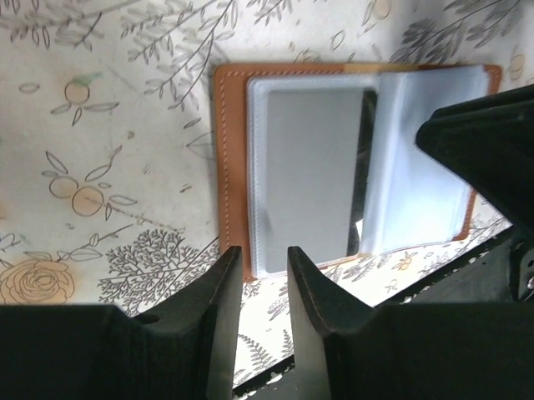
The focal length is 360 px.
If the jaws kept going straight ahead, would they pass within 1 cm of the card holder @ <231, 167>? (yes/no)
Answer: no
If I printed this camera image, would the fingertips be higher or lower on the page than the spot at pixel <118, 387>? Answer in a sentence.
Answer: The fingertips are higher in the camera image.
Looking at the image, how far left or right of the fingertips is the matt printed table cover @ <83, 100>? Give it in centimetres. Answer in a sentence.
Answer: To be in line with the matt printed table cover @ <83, 100>, the fingertips should slide 6.6 cm to the left.
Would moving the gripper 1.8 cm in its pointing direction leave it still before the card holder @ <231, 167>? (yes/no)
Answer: yes
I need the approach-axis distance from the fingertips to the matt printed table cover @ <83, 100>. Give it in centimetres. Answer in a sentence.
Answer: Ignoring sideways offset, the matt printed table cover @ <83, 100> is ahead of the fingertips along the tool axis by 3.0 cm.
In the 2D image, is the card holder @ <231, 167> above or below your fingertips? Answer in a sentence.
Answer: The card holder @ <231, 167> appears above the fingertips in the 2D image.
